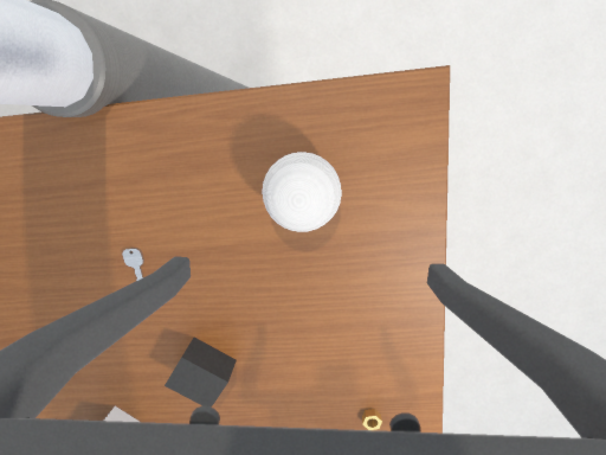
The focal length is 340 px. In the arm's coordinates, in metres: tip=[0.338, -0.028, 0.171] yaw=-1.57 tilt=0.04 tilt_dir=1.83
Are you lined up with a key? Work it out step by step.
Key: at (134, 260)
Going straight down, the gripper lands at: (315, 205)
Error right in the image ~ -0.185 m
Error up in the image ~ -0.079 m
Image right, in the arm's axes = (cos(yaw), sin(yaw)) = (cos(-1.57), sin(-1.57)) = (0.001, -1.000)
Image up, in the arm's axes = (-sin(yaw), cos(yaw)) = (1.000, 0.001)
Move = error right * image right + error up * image up = -0.185 * (0.001, -1.000) + (-0.079) * (1.000, 0.001) = (-0.079, 0.185) m
Goal = tip + move = (0.338, -0.028) + (-0.079, 0.185) = (0.259, 0.157) m
Length of the move = sqrt((-0.079)**2 + 0.185**2) = 0.201 m
Lined up (within 0.02 m)? 0.201 >= 0.02, so no
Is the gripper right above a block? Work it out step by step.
Block: at (201, 373)
Going straight down, the gripper lands at: (315, 205)
Error right in the image ~ -0.111 m
Error up in the image ~ -0.188 m
Image right, in the arm's axes = (cos(yaw), sin(yaw)) = (cos(-1.57), sin(-1.57)) = (0.001, -1.000)
Image up, in the arm's axes = (-sin(yaw), cos(yaw)) = (1.000, 0.001)
Move = error right * image right + error up * image up = -0.111 * (0.001, -1.000) + (-0.188) * (1.000, 0.001) = (-0.188, 0.111) m
Goal = tip + move = (0.338, -0.028) + (-0.188, 0.111) = (0.150, 0.083) m
Length of the move = sqrt((-0.188)**2 + 0.111**2) = 0.218 m
Lined up (within 0.02 m)? 0.218 >= 0.02, so no
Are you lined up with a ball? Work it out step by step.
Ball: at (302, 192)
Going straight down, the gripper lands at: (315, 205)
Error right in the image ~ -0.010 m
Error up in the image ~ 0.010 m
Image right, in the arm's axes = (cos(yaw), sin(yaw)) = (cos(-1.57), sin(-1.57)) = (0.001, -1.000)
Image up, in the arm's axes = (-sin(yaw), cos(yaw)) = (1.000, 0.001)
Move = error right * image right + error up * image up = -0.010 * (0.001, -1.000) + 0.010 * (1.000, 0.001) = (0.010, 0.010) m
Goal = tip + move = (0.338, -0.028) + (0.010, 0.010) = (0.348, -0.018) m
Length of the move = sqrt(0.010**2 + 0.010**2) = 0.014 m
Lined up (within 0.02 m)? 0.014 < 0.02, so yes
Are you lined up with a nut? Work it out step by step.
Nut: at (374, 422)
Going straight down, the gripper lands at: (315, 205)
Error right in the image ~ 0.075 m
Error up in the image ~ -0.268 m
Image right, in the arm's axes = (cos(yaw), sin(yaw)) = (cos(-1.57), sin(-1.57)) = (0.001, -1.000)
Image up, in the arm's axes = (-sin(yaw), cos(yaw)) = (1.000, 0.001)
Move = error right * image right + error up * image up = 0.075 * (0.001, -1.000) + (-0.268) * (1.000, 0.001) = (-0.268, -0.075) m
Goal = tip + move = (0.338, -0.028) + (-0.268, -0.075) = (0.070, -0.103) m
Length of the move = sqrt((-0.268)**2 + (-0.075)**2) = 0.278 m
Lined up (within 0.02 m)? 0.278 >= 0.02, so no
